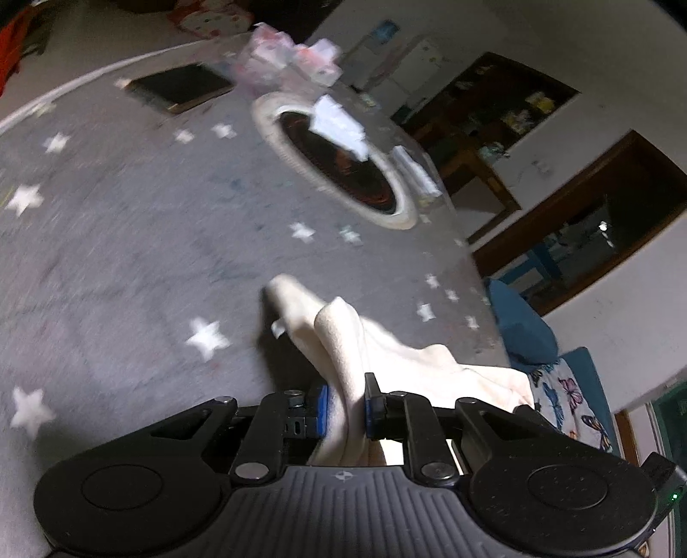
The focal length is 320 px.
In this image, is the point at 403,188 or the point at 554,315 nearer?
the point at 403,188

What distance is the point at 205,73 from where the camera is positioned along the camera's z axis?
30.9cm

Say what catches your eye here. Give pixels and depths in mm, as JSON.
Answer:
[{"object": "cream garment", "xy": [344, 339], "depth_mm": 145}]

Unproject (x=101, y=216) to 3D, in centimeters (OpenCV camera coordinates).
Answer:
(-15.1, -5.3, 15.0)

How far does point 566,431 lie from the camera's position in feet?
3.619

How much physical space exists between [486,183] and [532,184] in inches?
21.29

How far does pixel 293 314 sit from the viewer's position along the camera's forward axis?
181 mm

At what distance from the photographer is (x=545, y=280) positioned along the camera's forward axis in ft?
9.791

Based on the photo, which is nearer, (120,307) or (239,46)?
(120,307)

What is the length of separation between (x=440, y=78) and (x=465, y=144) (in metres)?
2.865

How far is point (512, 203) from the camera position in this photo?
2.177 meters

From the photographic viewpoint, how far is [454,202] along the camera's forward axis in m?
2.906

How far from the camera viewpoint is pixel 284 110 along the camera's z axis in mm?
415

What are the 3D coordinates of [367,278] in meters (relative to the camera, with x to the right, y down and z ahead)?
(0.021, -0.022, 0.305)

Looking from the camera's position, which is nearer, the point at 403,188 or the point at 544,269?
the point at 403,188

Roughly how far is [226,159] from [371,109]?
0.736 m

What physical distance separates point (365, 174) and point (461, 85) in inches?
180.09

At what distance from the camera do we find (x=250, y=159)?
0.286m
